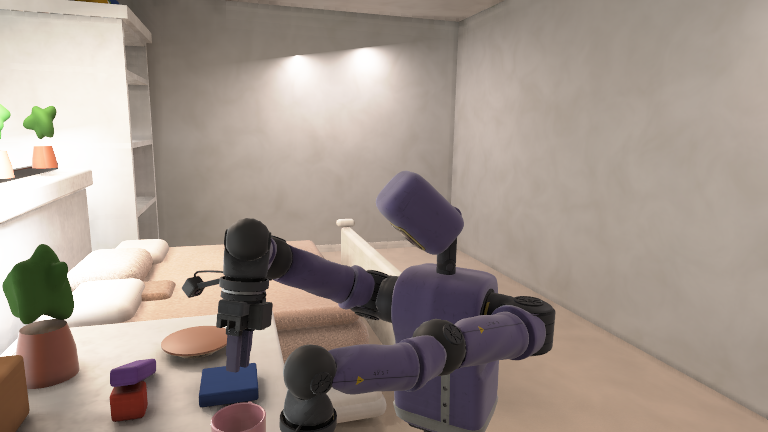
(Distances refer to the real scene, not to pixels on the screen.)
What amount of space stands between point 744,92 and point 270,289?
9.360 feet

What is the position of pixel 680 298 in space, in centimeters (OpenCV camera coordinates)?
(191.6, 53.3, 310.3)

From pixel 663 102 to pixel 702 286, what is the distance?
3.968 feet

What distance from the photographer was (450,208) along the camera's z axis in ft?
2.861

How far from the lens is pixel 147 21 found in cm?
498.7

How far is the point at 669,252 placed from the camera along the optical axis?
3.170m

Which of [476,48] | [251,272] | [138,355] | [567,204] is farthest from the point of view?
[476,48]

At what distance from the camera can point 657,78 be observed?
3.211 meters

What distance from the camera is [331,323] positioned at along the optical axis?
239.9 cm

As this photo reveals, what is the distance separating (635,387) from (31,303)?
10.122ft

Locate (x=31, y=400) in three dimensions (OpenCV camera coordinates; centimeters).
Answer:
(-74.4, 38.9, 101.3)

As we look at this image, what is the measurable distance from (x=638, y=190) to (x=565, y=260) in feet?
3.261

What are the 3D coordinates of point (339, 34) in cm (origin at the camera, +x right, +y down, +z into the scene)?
(-51.7, -210.9, 557.7)

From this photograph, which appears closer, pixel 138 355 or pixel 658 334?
pixel 138 355

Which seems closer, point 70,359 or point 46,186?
point 70,359

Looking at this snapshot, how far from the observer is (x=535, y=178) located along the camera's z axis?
455.8cm

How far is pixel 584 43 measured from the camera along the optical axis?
3862 millimetres

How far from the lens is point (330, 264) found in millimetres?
961

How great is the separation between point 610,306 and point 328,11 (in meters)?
4.259

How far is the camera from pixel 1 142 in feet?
12.328

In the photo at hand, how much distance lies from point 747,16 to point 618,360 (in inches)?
86.89

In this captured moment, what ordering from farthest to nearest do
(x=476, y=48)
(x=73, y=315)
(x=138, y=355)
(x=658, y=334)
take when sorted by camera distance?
1. (x=476, y=48)
2. (x=658, y=334)
3. (x=73, y=315)
4. (x=138, y=355)

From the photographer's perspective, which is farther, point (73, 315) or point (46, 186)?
point (46, 186)
